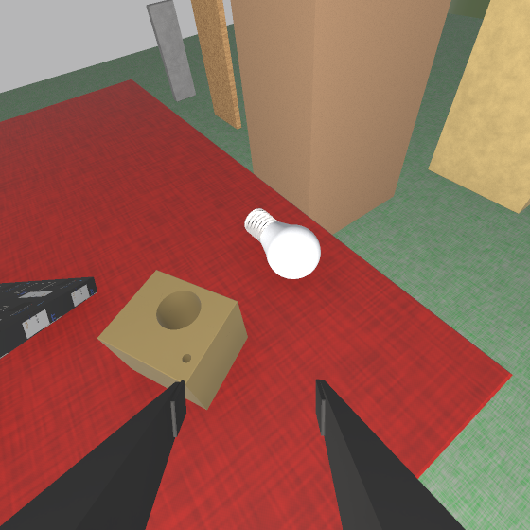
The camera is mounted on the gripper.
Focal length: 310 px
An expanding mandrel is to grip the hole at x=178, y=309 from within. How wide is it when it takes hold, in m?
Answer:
0.03
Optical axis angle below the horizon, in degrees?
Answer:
51
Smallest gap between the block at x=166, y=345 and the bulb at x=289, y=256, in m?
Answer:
0.05
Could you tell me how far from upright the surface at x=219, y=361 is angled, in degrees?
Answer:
0
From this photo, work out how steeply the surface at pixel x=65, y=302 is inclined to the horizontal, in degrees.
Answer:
90
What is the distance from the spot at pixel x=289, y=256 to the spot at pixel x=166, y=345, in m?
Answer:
0.11
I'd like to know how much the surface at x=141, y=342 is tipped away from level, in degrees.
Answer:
0
